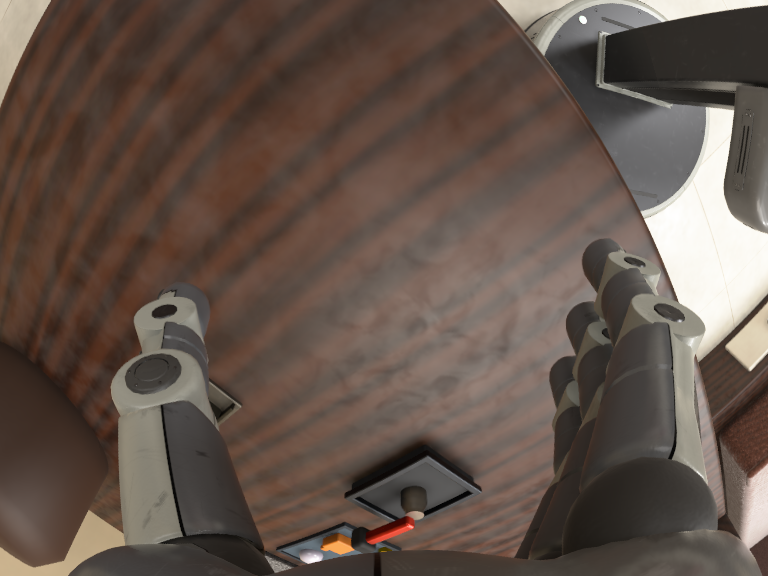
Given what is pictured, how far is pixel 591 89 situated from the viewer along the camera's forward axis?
71.3cm

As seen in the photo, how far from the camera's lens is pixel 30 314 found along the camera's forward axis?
340 mm

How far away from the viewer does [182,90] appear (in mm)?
245

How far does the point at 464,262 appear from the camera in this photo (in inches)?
12.15

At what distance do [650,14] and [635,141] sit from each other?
0.348 meters

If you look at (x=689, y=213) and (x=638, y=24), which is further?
(x=689, y=213)

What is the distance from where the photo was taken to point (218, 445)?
0.083 m

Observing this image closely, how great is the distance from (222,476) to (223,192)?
259 millimetres

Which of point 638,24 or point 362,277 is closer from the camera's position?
point 362,277

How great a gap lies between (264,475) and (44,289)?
36.1 centimetres

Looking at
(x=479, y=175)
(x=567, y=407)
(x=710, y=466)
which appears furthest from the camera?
(x=710, y=466)

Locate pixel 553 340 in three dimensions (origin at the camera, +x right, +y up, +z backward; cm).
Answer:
(16.4, -5.1, -34.2)

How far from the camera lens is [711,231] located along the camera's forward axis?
1.109 metres

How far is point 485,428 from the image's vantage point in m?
0.393

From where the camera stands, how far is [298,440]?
40.4cm

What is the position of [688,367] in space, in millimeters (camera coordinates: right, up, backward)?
(68, -18, -65)

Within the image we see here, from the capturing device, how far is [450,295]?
0.322 meters

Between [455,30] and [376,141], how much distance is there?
4.09 inches

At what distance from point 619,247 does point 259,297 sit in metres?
0.280

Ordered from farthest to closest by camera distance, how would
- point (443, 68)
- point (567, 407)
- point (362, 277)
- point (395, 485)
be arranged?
point (395, 485), point (362, 277), point (443, 68), point (567, 407)

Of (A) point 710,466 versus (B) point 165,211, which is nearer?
(B) point 165,211

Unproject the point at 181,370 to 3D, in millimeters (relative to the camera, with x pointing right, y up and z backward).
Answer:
(-58, -23, -97)

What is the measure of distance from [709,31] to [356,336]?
0.685 meters
